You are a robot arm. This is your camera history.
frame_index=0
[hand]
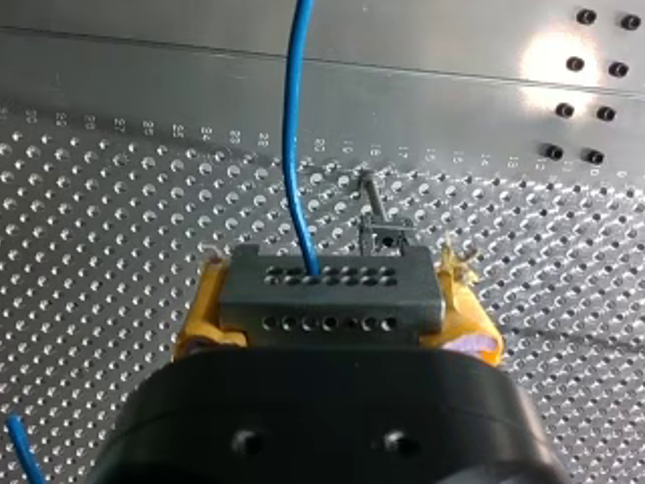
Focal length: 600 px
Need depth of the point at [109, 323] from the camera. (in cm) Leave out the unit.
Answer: 48.5
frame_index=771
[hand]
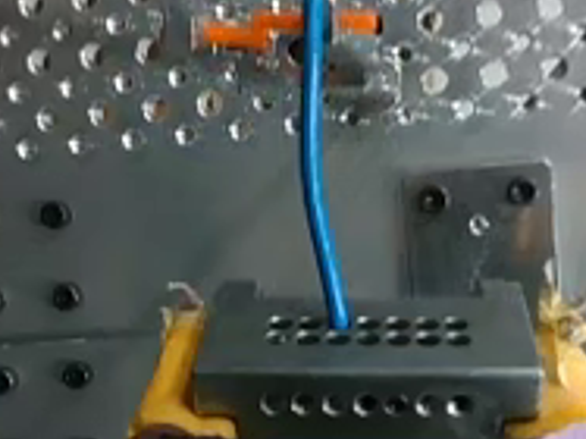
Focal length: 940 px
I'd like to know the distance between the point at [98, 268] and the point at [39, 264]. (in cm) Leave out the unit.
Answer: 2.3
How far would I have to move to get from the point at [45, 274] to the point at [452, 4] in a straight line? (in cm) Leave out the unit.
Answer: 17.8
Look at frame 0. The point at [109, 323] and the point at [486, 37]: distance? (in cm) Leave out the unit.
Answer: 35.4
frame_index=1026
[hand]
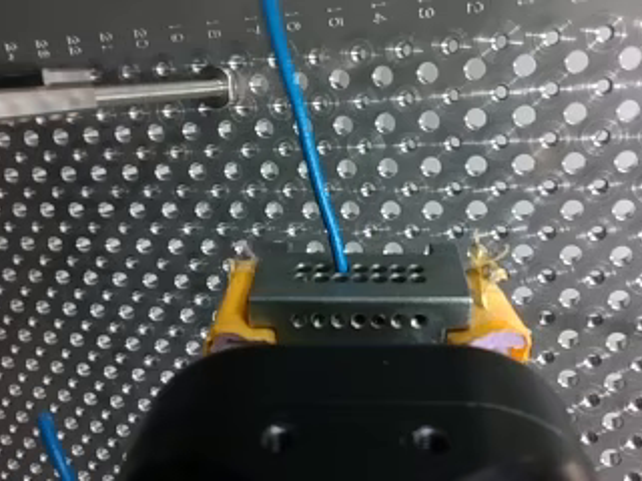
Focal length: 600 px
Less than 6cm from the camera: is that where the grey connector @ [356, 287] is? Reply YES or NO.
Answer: NO.
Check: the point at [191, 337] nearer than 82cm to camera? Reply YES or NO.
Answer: YES.
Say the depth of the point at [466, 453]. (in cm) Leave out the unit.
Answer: 6.9
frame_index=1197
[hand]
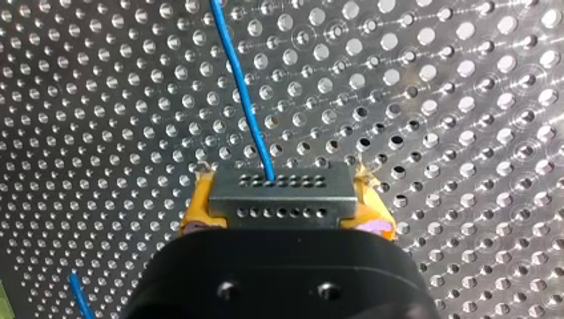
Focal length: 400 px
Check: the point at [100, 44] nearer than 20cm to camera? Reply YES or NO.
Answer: NO.
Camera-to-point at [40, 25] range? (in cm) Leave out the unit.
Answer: 30.1
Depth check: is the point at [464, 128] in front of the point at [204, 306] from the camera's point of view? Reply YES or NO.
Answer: NO.
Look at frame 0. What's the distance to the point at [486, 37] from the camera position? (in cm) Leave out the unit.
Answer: 40.2
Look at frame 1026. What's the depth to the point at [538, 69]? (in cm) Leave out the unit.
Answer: 23.9
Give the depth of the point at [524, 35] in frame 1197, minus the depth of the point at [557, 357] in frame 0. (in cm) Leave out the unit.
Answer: -29.4
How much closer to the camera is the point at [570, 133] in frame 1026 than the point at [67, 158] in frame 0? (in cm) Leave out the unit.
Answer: 19.2
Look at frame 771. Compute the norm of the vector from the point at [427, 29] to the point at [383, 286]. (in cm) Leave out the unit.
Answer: 9.0
